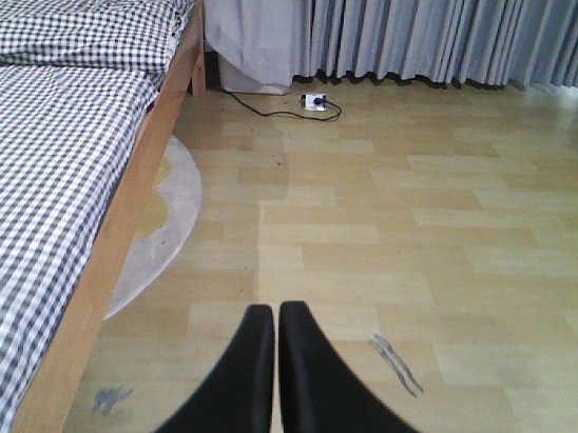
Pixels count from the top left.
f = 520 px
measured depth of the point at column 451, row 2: 2.46 m
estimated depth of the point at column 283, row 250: 1.58 m
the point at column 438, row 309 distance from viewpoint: 1.42 m
